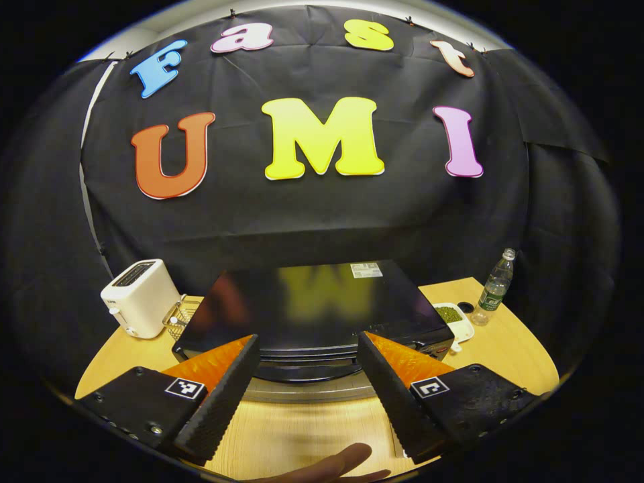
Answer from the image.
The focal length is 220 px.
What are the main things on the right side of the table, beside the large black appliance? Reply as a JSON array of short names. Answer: ["plastic bottle", "white dish"]
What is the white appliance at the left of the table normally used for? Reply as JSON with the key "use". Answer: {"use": "toasting bread"}
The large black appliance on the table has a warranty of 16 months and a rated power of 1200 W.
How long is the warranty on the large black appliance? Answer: 16 months
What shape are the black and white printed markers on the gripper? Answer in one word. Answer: Square
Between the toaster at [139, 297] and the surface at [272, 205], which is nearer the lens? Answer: the toaster at [139, 297]
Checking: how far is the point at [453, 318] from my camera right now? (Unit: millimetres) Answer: 389 mm
